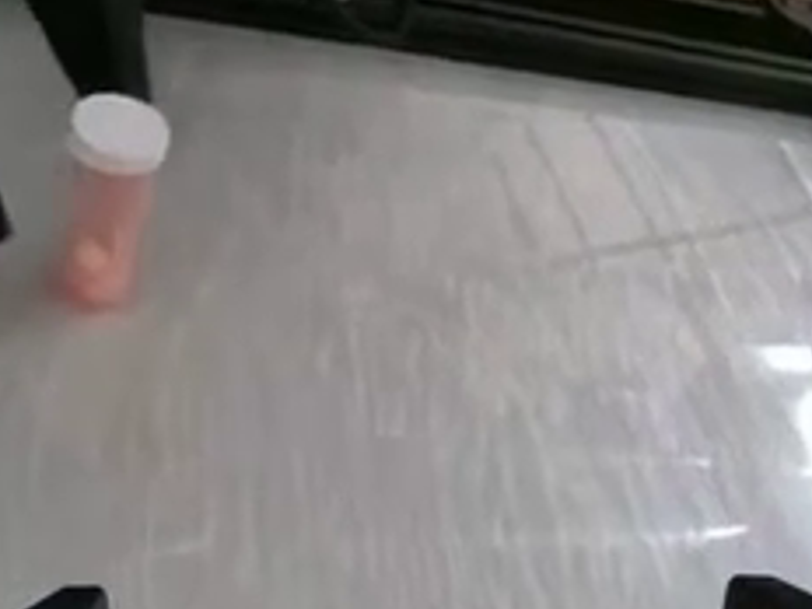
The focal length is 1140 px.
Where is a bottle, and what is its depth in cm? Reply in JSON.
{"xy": [117, 127], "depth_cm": 30.6}
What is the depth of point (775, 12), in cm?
56.8
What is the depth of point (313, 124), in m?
0.43
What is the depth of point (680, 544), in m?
0.36
